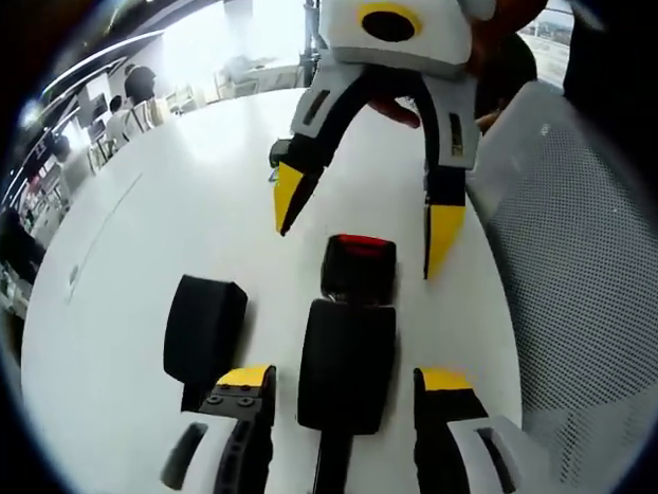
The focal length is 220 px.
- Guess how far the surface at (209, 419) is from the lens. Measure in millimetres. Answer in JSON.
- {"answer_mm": 48}
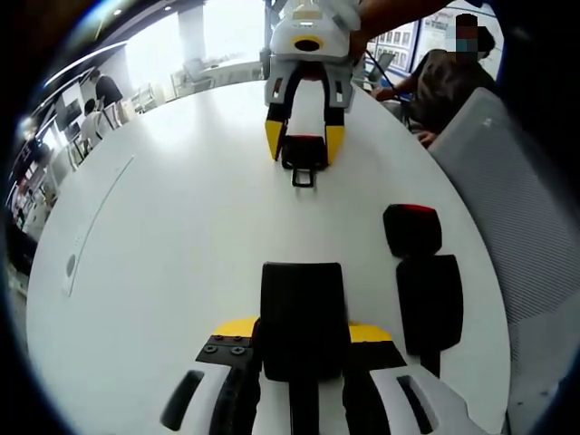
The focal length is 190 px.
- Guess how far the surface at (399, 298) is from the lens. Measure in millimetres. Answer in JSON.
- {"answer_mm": 131}
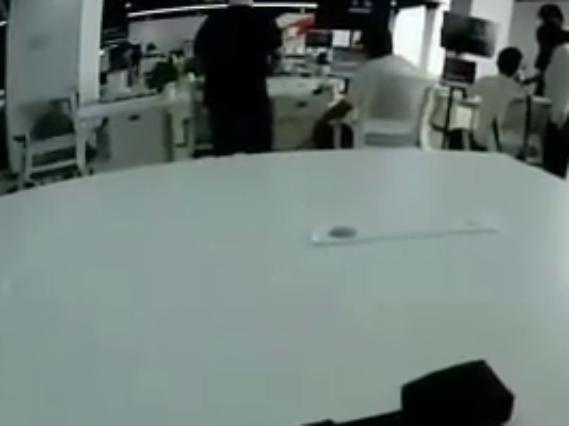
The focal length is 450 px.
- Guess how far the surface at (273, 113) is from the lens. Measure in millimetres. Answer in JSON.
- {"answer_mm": 2994}
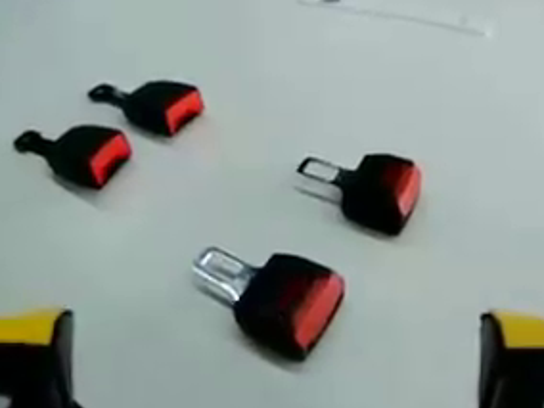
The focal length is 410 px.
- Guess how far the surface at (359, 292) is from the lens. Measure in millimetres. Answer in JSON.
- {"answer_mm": 238}
